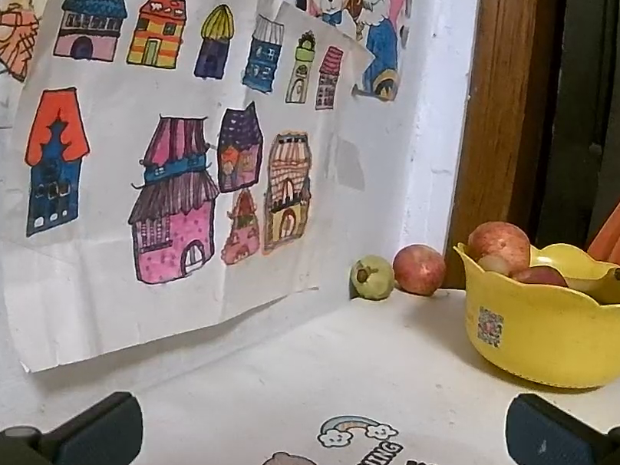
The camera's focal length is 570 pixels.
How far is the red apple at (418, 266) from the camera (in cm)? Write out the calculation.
True size ≈ 6.2 cm
Endpoints: (413, 293), (423, 245)
Apparent size = sqrt((423 - 413)^2 + (293 - 245)^2) = 49 px
Depth = focal length * true size / apparent size = 570 * 6.2 / 49 = 72.1 cm
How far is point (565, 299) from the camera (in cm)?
40.4
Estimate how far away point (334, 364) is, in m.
0.478
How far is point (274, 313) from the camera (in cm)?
52.0
